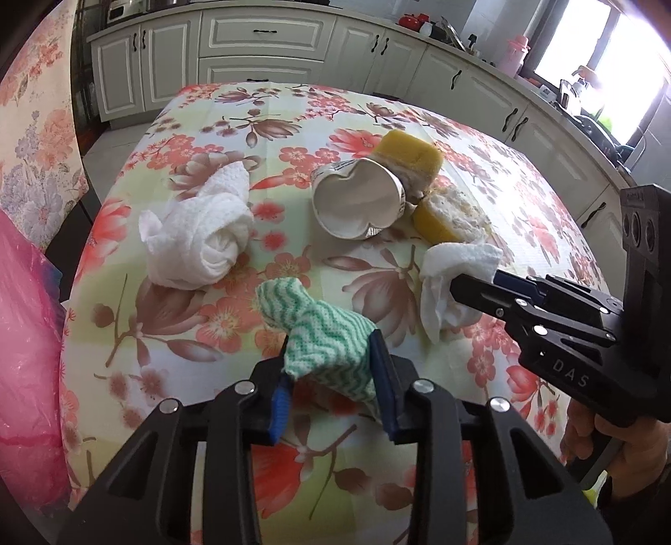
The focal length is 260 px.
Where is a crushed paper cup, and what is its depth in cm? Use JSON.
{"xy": [357, 197], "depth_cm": 14.7}
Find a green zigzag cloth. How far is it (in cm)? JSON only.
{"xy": [327, 345], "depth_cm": 10.3}
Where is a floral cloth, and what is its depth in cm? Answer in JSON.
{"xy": [141, 343], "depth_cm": 11.3}
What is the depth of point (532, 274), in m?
0.23
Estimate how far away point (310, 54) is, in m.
1.07
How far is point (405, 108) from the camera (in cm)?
37.2
